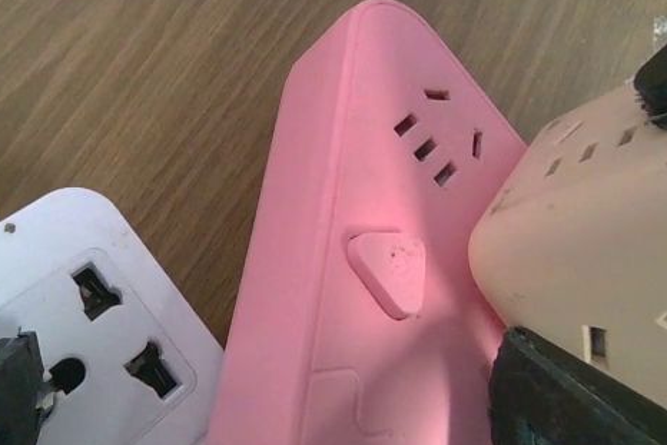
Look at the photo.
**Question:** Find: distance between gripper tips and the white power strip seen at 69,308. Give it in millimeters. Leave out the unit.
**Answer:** 37

